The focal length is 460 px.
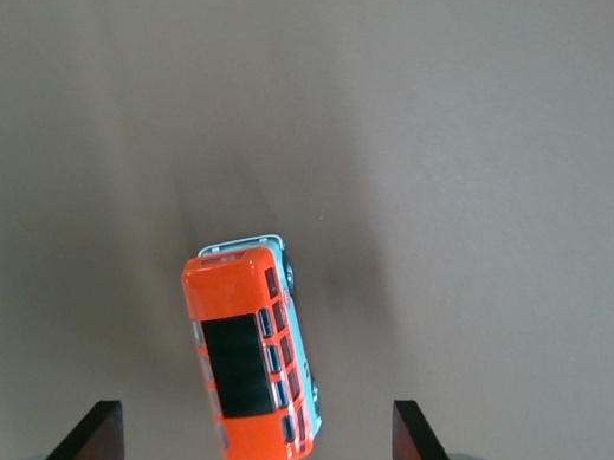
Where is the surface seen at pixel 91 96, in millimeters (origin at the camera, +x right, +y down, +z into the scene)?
(-130, -81, 271)

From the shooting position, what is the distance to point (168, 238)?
10.83 inches

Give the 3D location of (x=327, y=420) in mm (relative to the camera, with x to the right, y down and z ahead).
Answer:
(12, 115, 276)

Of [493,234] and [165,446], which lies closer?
[493,234]

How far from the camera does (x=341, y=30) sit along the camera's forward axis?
247mm

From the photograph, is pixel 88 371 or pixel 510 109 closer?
pixel 510 109

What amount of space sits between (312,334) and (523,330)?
116 millimetres

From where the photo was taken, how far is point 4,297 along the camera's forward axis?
296 mm

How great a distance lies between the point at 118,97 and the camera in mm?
268

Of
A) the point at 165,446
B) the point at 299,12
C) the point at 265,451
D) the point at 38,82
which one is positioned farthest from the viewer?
the point at 165,446

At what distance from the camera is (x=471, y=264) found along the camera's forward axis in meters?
0.25

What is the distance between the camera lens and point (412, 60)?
0.24 metres

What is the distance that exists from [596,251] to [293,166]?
166 mm

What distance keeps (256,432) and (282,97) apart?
0.581ft

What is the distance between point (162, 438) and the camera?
11.55 inches

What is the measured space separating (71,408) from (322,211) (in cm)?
21.7

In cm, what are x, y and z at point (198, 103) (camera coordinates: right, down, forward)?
(-6.3, -7.3, 26.2)

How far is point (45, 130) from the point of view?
27.7 cm

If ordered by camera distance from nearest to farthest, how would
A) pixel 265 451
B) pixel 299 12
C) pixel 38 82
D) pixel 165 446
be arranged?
pixel 265 451
pixel 299 12
pixel 38 82
pixel 165 446

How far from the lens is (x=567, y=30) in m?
0.23

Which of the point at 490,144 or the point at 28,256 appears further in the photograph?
the point at 28,256

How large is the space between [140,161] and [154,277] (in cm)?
7.1

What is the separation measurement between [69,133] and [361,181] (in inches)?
7.10
